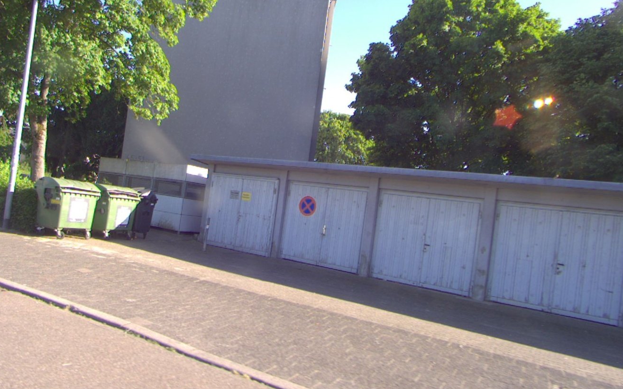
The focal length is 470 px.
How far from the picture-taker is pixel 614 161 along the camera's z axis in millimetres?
17438

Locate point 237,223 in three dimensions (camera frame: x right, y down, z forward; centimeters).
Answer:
(-233, 87, 1452)

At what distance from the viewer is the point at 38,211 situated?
11029 mm

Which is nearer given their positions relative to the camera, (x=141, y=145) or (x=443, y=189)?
(x=443, y=189)

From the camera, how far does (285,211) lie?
13976 millimetres

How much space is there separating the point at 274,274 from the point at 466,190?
197 inches

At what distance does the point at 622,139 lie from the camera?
19204 millimetres

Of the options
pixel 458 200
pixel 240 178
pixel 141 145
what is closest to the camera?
pixel 458 200

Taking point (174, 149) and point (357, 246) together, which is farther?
point (174, 149)

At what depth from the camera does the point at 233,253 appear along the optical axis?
45.2ft

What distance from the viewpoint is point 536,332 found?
8751 millimetres

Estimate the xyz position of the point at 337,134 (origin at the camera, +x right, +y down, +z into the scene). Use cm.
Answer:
(380, -867, 7110)

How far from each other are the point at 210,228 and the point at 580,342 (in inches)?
406

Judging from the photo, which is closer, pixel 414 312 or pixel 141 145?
pixel 414 312

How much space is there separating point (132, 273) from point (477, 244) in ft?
25.9

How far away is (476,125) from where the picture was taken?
80.3ft

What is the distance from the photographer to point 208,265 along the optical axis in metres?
10.6

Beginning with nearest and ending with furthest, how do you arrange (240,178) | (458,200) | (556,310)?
(556,310) → (458,200) → (240,178)

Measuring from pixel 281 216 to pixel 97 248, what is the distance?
5390mm

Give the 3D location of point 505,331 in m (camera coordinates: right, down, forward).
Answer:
(3.29, 2.27, 8.34)

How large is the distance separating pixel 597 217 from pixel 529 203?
1.27 metres

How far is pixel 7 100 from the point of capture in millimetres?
13725

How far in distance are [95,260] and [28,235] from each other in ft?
11.2
